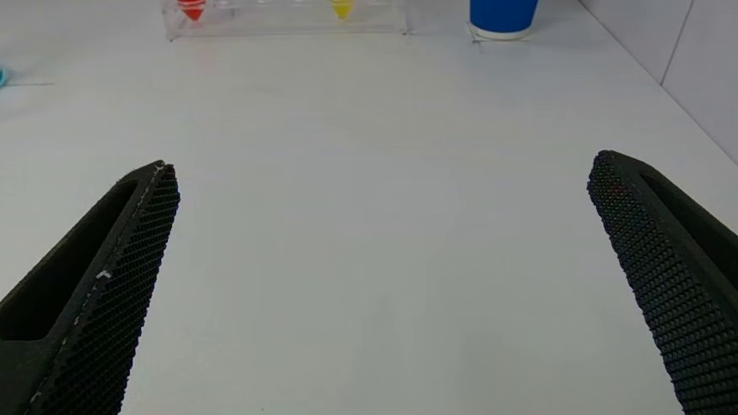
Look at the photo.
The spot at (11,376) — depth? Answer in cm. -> 6.9 cm
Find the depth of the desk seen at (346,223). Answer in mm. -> 316 mm
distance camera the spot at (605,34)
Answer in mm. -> 527 mm
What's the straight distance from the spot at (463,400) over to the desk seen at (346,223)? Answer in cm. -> 12.3 cm
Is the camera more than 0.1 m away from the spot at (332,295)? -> yes
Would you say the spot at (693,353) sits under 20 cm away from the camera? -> yes
